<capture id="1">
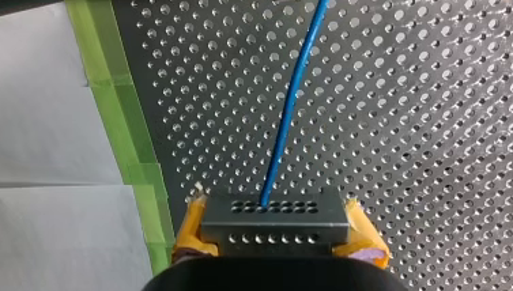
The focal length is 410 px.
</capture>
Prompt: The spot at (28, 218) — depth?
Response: ~0.547 m.

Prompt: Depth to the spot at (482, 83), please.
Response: ~0.384 m.

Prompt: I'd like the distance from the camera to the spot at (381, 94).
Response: ~0.402 m.

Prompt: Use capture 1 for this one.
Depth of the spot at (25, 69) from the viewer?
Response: ~0.464 m.

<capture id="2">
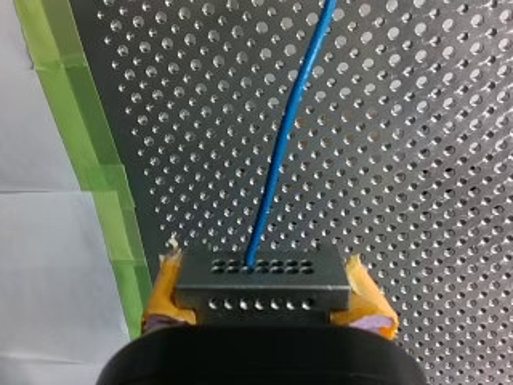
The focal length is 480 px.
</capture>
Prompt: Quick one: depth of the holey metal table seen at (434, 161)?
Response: ~0.417 m.

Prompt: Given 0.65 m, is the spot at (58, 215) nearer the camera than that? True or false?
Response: True.

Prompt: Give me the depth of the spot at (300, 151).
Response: ~0.428 m.

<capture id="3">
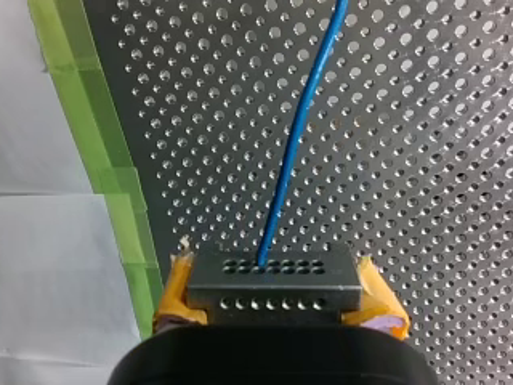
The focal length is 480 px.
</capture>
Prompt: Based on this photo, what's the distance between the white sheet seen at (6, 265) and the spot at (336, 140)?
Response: ~0.402 m.

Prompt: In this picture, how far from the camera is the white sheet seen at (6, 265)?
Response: ~0.559 m.

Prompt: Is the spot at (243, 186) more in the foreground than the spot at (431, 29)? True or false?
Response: False.

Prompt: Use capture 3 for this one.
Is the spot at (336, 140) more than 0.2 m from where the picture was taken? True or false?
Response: True.

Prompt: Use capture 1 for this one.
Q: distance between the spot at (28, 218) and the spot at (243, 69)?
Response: ~0.359 m.

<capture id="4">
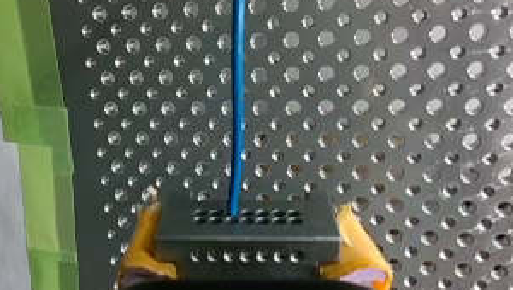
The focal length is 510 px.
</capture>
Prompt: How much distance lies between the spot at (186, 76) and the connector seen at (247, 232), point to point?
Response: ~0.221 m.

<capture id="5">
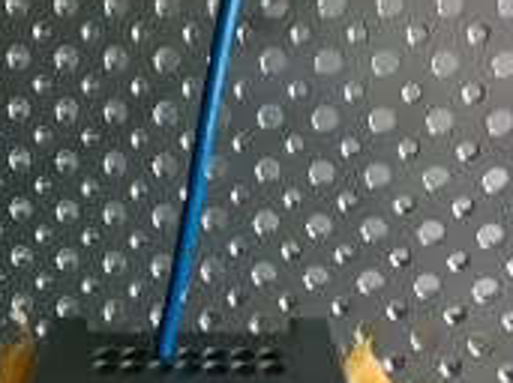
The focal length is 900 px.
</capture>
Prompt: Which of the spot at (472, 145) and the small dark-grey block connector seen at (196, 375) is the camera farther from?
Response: The spot at (472, 145).

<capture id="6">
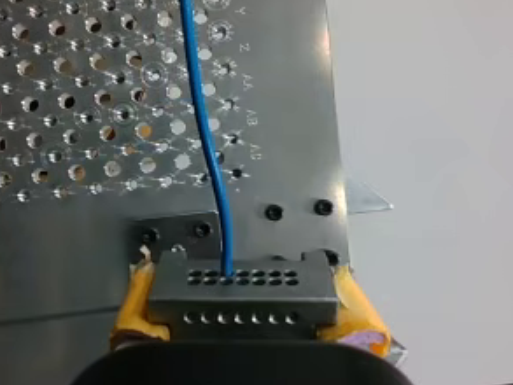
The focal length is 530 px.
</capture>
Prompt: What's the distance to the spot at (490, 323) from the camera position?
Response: ~0.351 m.

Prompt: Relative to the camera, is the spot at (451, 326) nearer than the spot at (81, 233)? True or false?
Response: False.

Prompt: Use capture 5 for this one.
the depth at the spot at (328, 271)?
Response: ~0.340 m.

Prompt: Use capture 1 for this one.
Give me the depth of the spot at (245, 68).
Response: ~0.418 m.

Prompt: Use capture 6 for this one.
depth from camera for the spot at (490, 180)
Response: ~0.343 m.

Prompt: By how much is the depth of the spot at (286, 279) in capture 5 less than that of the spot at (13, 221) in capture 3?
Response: 0.180 m.

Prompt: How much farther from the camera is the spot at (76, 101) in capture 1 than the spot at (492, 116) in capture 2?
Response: 0.074 m.

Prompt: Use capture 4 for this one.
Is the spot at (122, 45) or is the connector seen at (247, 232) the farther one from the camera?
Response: The spot at (122, 45).

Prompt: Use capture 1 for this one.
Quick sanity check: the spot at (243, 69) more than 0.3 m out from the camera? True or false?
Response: True.

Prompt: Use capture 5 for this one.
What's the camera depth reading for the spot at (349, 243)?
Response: ~0.338 m.

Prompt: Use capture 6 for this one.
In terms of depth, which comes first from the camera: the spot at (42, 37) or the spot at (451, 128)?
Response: The spot at (42, 37).

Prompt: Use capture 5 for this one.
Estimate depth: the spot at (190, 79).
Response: ~0.340 m.

